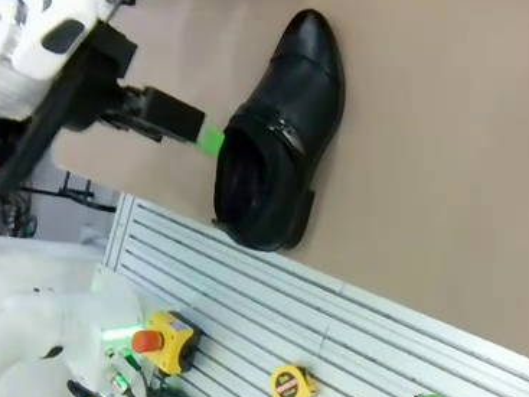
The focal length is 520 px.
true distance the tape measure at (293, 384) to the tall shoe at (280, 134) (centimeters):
36.3
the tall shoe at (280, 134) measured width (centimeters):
10.2
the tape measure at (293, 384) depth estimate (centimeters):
71.2
